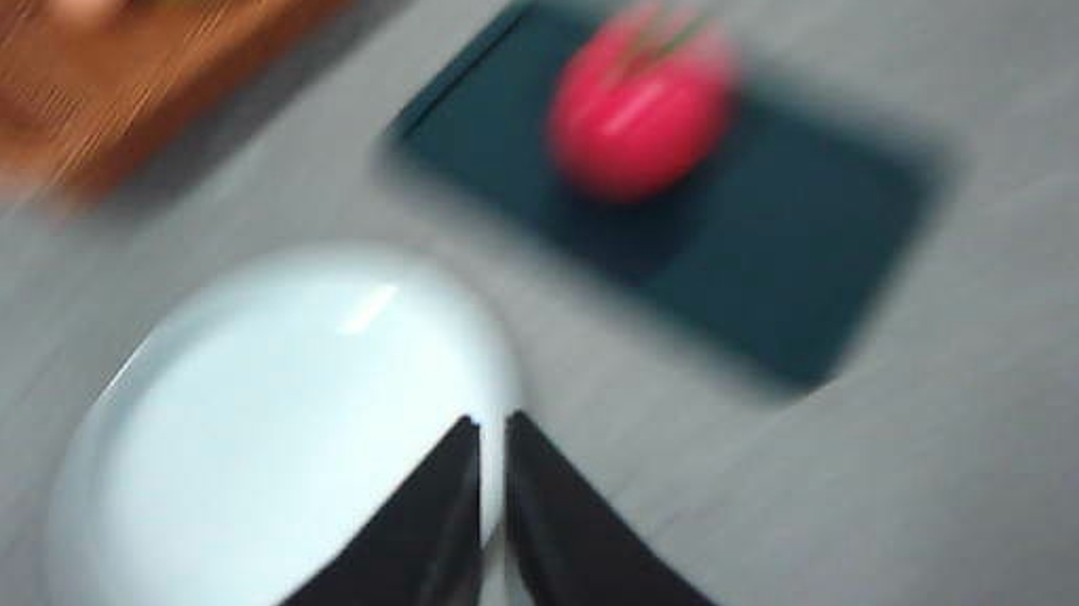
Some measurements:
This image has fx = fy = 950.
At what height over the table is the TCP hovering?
28.2 centimetres

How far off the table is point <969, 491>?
0.0 centimetres

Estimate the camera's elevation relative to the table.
39.9 centimetres

